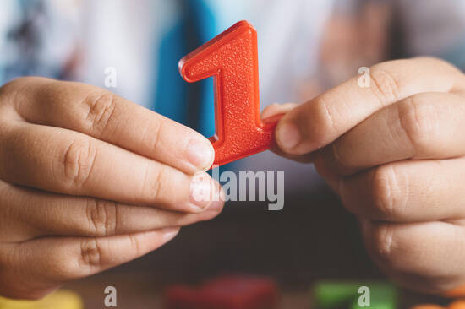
- How wide must the gripper open to fit around the red plastic block seen at (232,92)? Roughly is fine. Don't use digits.
- Two centimetres.
- Camera-to-red plastic block seen at (232,92) range? Roughly is fine. Don't use digits.
- Thirty-seven centimetres.
